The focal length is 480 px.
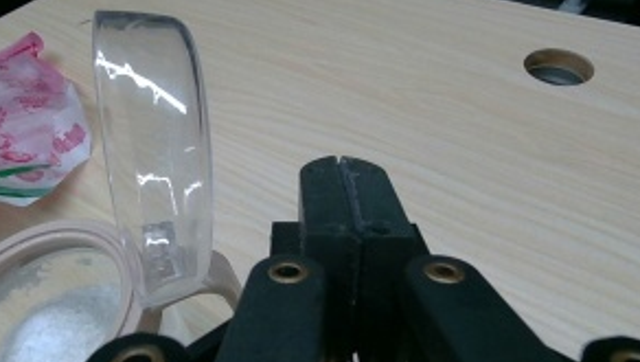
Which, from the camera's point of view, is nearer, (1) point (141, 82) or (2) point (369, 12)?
(1) point (141, 82)

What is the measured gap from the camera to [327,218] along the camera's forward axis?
85 mm

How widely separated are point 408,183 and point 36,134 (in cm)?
26.9

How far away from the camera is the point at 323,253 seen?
0.081m

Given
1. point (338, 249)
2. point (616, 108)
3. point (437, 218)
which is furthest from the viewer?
point (616, 108)

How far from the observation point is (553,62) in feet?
1.292

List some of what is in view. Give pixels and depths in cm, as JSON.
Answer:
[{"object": "lid", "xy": [154, 167], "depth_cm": 11.2}]

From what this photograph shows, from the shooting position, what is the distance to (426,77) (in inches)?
14.87

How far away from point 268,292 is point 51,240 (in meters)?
0.150

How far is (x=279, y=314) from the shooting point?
0.208 ft

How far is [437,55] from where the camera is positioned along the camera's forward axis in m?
0.398

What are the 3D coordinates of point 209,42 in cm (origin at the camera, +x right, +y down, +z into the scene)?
(-10.4, -13.0, 44.0)

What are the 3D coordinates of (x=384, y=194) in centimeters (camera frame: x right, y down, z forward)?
(1.3, 0.3, 9.5)

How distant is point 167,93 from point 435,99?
11.19 inches

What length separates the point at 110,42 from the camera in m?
0.101

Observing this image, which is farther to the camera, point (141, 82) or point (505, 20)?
point (505, 20)

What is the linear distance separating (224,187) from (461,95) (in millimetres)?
188

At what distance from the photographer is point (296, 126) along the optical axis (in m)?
0.351
